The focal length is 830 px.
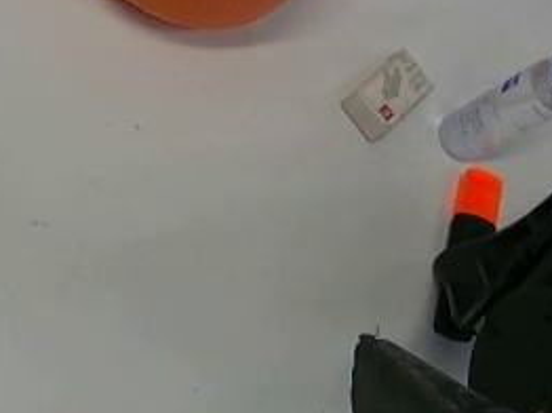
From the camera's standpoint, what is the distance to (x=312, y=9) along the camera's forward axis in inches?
20.27

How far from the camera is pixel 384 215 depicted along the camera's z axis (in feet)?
1.619

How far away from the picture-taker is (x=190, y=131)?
0.448m

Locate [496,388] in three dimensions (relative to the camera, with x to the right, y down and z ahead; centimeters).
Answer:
(7.8, 6.6, 30.9)

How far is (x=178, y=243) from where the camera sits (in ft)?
1.393

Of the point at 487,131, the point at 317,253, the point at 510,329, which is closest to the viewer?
the point at 510,329

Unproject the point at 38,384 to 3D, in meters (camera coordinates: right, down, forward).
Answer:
(-0.109, 0.082, 0.368)

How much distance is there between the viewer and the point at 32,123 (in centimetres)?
40.5

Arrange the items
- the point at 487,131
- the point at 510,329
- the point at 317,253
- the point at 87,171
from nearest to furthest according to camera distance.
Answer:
the point at 510,329
the point at 87,171
the point at 317,253
the point at 487,131

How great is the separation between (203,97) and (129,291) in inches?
4.71

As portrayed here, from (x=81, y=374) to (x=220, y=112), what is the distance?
16.5 centimetres

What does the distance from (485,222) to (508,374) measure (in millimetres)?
206

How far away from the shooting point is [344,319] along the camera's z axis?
1.508 feet

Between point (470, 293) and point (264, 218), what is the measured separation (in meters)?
0.115

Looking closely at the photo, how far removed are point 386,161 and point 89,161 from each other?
184 mm

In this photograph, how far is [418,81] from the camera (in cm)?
51.7

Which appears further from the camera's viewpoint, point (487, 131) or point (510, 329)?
point (487, 131)

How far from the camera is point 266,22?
0.495 m

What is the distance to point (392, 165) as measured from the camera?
508mm

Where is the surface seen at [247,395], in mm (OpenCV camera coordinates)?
(-15, 96, 418)

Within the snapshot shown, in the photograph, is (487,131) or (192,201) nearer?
(192,201)

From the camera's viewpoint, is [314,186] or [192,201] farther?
[314,186]
